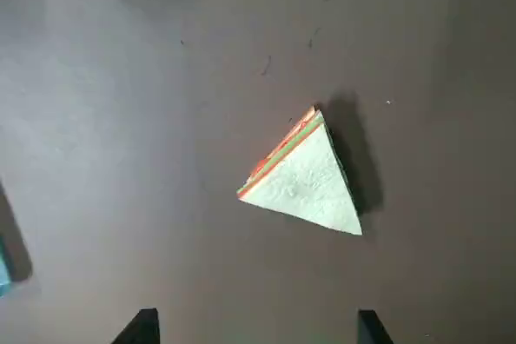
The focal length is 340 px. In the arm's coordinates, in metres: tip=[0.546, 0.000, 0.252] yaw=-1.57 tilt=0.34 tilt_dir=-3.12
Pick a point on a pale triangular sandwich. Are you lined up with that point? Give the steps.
Pale triangular sandwich: pixel (298, 181)
Where the gripper would land: (269, 156)
Gap right in the picture ≈ 0.029 m
Gap up in the picture ≈ -0.021 m
Picture right, in the arm's axes = (cos(yaw), sin(yaw)) = (cos(-1.57), sin(-1.57)) = (0.001, -1.000)
Picture up, in the arm's axes = (-sin(yaw), cos(yaw)) = (1.000, 0.001)
Move = gap right × picture right + gap up × picture up = 0.029 × (0.001, -1.000) + (-0.021) × (1.000, 0.001) = (-0.021, -0.029) m
Goal = tip + move = (0.546, 0.000) + (-0.021, -0.029) = (0.525, -0.029) m
Length of the move = √((-0.021)² + (-0.029)²) = 0.036 m
Lined up (within 0.02 m)? 0.036 ≥ 0.02, so no
